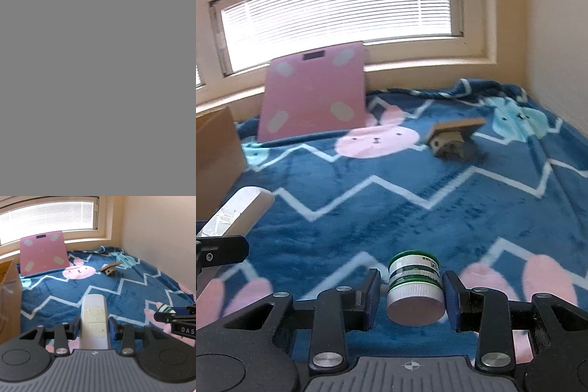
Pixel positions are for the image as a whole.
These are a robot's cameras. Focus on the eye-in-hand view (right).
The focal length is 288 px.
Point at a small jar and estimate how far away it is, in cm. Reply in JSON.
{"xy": [415, 290], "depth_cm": 12.1}
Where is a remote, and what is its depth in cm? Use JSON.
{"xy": [238, 212], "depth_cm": 18.1}
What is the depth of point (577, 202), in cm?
33.9
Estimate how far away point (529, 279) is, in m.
0.260
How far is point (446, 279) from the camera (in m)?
0.124
